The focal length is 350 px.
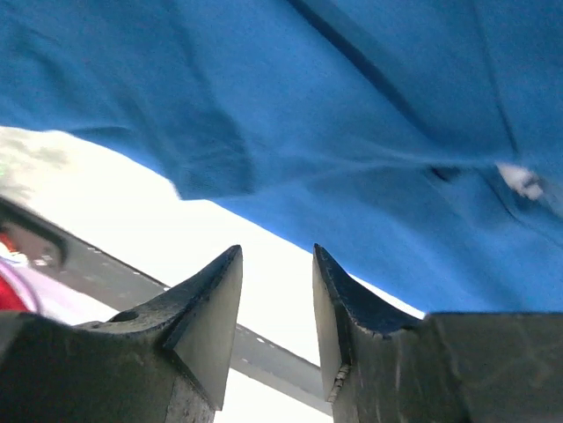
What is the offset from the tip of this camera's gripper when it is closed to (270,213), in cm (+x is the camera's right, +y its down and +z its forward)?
(-0.5, -1.6, 4.6)

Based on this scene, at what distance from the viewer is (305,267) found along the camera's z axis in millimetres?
237

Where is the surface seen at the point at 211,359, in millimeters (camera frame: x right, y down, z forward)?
(-21, 41, 94)

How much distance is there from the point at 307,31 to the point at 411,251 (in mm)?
121

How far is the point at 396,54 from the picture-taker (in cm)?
11.5

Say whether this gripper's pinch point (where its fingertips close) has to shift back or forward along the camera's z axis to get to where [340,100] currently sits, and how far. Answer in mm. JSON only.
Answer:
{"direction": "back", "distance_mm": 20}

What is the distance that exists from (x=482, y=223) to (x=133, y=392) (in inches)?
5.92

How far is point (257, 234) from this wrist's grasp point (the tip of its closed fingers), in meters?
0.081

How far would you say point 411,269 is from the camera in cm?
19.3

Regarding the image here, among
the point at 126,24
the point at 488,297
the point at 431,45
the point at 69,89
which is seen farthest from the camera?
the point at 488,297

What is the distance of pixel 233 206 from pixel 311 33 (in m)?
0.108

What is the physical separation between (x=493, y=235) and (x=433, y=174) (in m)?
0.044

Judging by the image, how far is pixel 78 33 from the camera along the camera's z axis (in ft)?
0.464

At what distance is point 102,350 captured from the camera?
1.81 inches

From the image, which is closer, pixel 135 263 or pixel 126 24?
pixel 126 24

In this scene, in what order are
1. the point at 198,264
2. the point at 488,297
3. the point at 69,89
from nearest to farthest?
the point at 69,89 → the point at 488,297 → the point at 198,264

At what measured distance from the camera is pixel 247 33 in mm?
123

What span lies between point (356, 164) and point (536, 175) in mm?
69

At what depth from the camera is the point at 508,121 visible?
117mm

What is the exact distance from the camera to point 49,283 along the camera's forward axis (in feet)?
1.428

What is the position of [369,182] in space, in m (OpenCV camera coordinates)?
(0.037, -0.012, 0.159)

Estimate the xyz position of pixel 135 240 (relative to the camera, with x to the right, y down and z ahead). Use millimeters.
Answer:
(-130, 26, 291)

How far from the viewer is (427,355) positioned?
1.35 inches

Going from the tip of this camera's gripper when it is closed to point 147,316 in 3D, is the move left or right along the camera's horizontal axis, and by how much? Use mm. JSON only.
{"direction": "left", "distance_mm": 25}

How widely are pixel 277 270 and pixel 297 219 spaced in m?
0.072

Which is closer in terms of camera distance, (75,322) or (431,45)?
(431,45)

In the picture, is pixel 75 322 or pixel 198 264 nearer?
pixel 198 264
